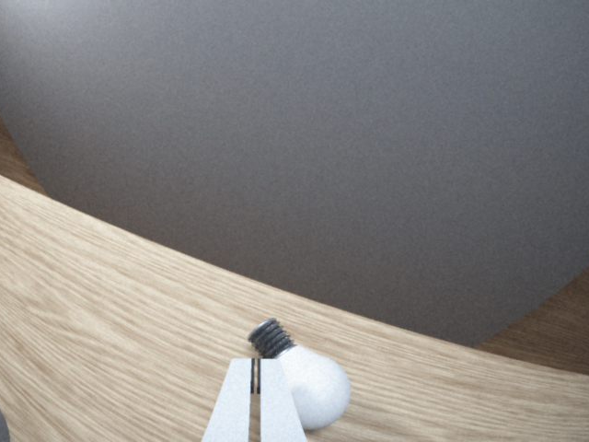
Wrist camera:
What planar move lines the claw up with the bulb, no forward motion? In cm, please.
1.9 centimetres to the right and 0.7 centimetres down.

Pixel (422, 40) is the target. How far do I shift sideways and vertically to align? In cm, please.
Needs 20.3 centimetres to the right and 20.8 centimetres up to point at pixel (422, 40).

How far ahead of the fingertips, along the gripper's axis, is pixel (116, 354)? In cm, please.
Approximately 2.8 centimetres.

Report fingertip-to-pixel (234, 306) range. In cm, please.
Around 5.4 centimetres, I'd say.

